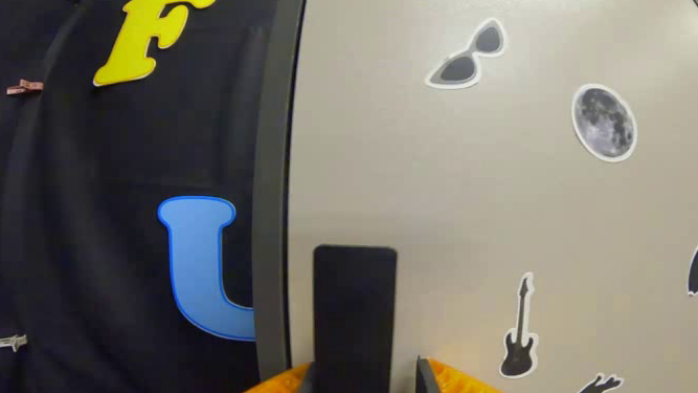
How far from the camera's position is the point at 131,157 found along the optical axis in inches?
23.59

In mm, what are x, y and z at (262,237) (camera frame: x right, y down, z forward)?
(-42, 22, 161)

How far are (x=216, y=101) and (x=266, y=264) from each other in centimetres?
57.7

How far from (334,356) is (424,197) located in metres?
0.09

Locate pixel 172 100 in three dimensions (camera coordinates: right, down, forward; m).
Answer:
(-0.366, -0.232, 0.618)

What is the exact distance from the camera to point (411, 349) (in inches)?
5.68

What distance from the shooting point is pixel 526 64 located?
151mm

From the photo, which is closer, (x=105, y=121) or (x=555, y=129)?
(x=555, y=129)

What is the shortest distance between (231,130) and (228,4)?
0.38 m

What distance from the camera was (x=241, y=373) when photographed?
0.57 m

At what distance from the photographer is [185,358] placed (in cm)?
56.5

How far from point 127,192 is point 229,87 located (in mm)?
317

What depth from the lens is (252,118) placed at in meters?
0.62

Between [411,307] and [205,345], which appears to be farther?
[205,345]

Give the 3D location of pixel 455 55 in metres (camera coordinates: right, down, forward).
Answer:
(0.052, -0.083, 0.154)

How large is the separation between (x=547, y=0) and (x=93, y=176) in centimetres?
80.2

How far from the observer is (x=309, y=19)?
0.16 meters

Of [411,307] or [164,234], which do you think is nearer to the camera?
[411,307]

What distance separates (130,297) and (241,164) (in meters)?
0.39

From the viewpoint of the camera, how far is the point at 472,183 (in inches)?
5.92

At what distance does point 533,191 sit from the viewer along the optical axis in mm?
148
